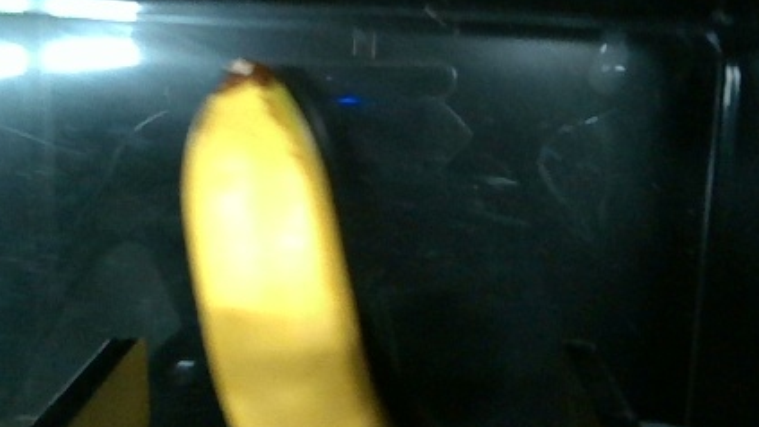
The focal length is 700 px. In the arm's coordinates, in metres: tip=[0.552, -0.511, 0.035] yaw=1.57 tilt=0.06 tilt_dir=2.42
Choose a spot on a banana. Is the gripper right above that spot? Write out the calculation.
Banana: at (273, 307)
Spot straight below the gripper: (351, 375)
Offset right in the image ≈ -0.017 m
Offset up in the image ≈ 0.019 m
Image right, in the arm's axes = (cos(yaw), sin(yaw)) = (cos(1.57), sin(1.57)) = (0.001, 1.000)
Image up, in the arm's axes = (-sin(yaw), cos(yaw)) = (-1.000, 0.001)
Move = offset right × image right + offset up × image up = -0.017 × (0.001, 1.000) + 0.019 × (-1.000, 0.001) = (-0.019, -0.017) m
New position = tip + move = (0.552, -0.511) + (-0.019, -0.017) = (0.533, -0.528) m
Distance to move = √((-0.019)² + (-0.017)²) = 0.025 m
Lined up (within 0.02 m)? 0.025 ≥ 0.02, so no
